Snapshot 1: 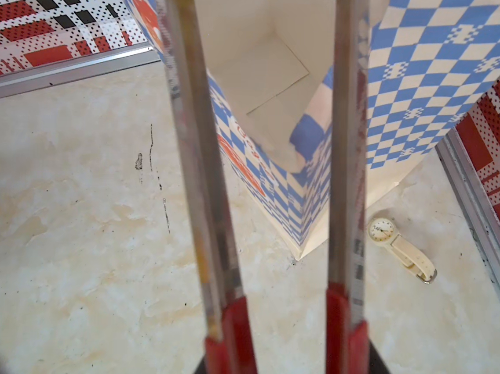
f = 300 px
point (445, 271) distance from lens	30 centimetres
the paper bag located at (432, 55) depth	12 centimetres
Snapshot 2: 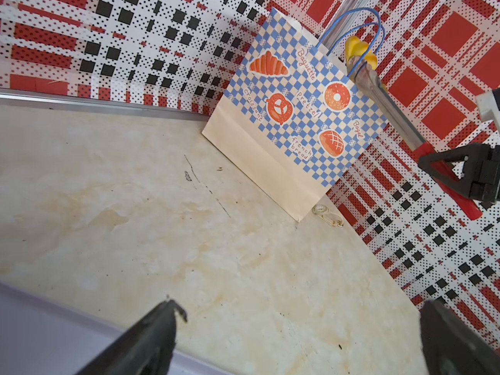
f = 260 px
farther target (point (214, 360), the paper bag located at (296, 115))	the paper bag located at (296, 115)
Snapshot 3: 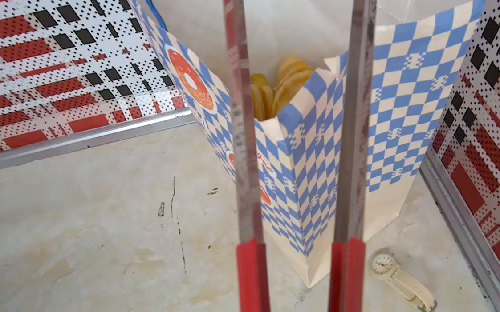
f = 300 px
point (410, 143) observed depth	25 centimetres
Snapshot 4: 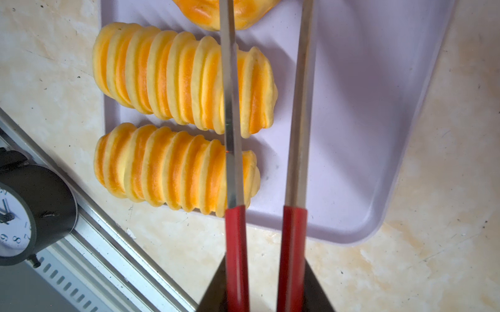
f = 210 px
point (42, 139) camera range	24 centimetres
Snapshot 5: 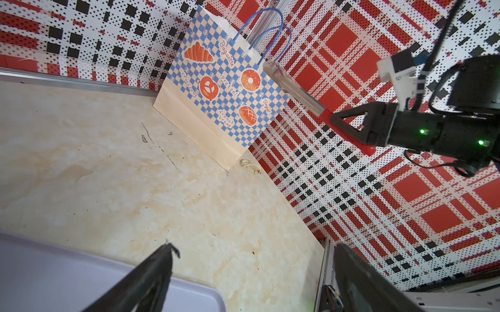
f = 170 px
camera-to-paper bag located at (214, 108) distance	45 centimetres
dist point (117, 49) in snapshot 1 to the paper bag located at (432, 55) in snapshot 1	50 centimetres
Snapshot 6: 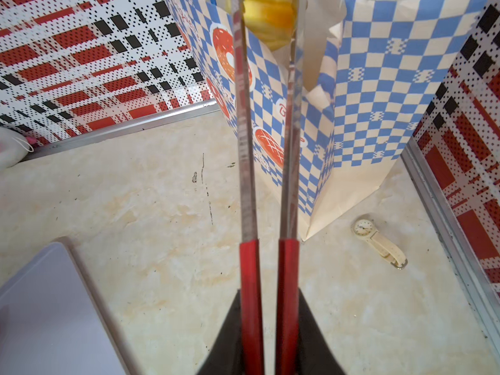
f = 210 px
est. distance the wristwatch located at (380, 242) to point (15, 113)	78 centimetres
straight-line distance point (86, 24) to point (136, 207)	31 centimetres
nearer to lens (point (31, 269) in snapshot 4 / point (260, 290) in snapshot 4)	point (260, 290) in snapshot 4
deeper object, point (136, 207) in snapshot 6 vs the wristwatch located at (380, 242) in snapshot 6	point (136, 207) in snapshot 6
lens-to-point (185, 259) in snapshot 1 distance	36 centimetres
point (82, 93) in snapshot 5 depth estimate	38 centimetres
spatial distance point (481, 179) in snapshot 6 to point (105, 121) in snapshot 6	77 centimetres
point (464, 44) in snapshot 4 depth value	15 centimetres
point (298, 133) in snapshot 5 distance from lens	68 centimetres
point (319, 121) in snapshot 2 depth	44 centimetres
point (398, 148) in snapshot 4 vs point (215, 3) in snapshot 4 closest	point (215, 3) in snapshot 4
